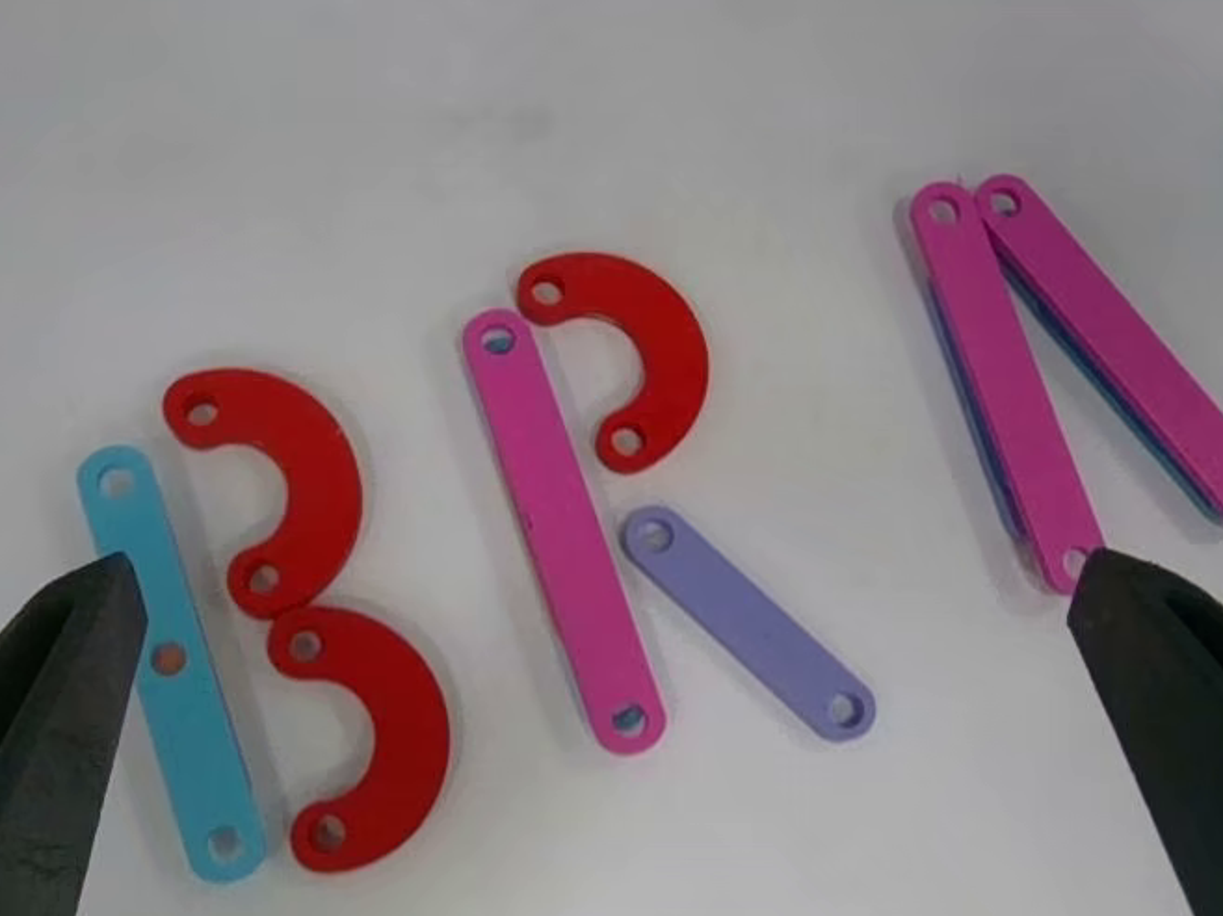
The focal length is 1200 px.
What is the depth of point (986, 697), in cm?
34.1
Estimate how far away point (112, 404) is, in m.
0.338
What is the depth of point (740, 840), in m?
0.328
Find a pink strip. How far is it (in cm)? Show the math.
Position in the image: (573, 558)
Endpoints: (488, 311), (639, 752)
Apparent span = √((639 − 488)² + (752 − 311)²) = 466 px
True span ≈ 13.2 cm
Depth = focal length × true span ÷ apparent span = 1200 × 13.2 ÷ 466 = 34.0 cm
